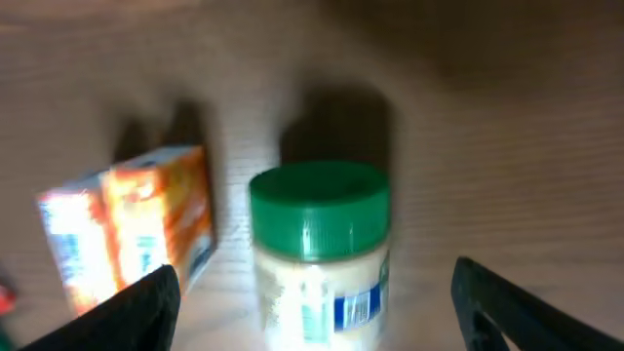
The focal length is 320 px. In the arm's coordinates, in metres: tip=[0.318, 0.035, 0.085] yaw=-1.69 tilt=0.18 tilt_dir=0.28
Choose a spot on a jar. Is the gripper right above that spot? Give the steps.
Jar: pixel (319, 243)
Where the gripper would land: (314, 244)
Offset right in the picture: about 0.001 m
Offset up in the picture: about 0.001 m
Picture right, in the arm's axes = (cos(yaw), sin(yaw)) = (cos(-1.69), sin(-1.69)) = (-0.119, -0.993)
Picture up, in the arm's axes = (-sin(yaw), cos(yaw)) = (0.993, -0.119)
Move = offset right * picture right + offset up * picture up = 0.001 * (-0.119, -0.993) + 0.001 * (0.993, -0.119) = (0.001, -0.001) m
New position = tip + move = (0.318, 0.035) + (0.001, -0.001) = (0.319, 0.034) m
Distance to move = sqrt(0.001^2 + (-0.001)^2) = 0.001 m
Lined up (within 0.02 m)? 0.001 < 0.02, so yes
